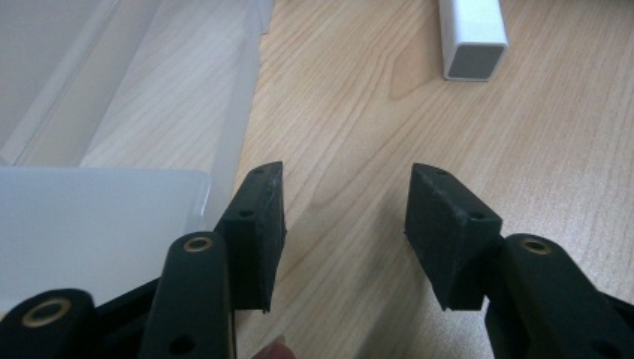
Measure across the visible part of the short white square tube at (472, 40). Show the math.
Real size ≈ 2.5 cm
Edge pixels: (442, 42), (506, 38)
Size in the image = sqrt((506 - 442)^2 + (42 - 38)^2) = 64 px
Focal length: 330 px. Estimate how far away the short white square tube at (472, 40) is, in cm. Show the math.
Distance = focal length * real size / size in the image = 330 * 2.5 / 64 = 12.9 cm
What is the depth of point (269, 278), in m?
0.080
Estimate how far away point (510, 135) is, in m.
0.126
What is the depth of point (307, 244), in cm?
11.3
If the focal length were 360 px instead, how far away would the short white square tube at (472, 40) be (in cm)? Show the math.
Distance = focal length * real size / size in the image = 360 * 2.5 / 64 = 14.1 cm
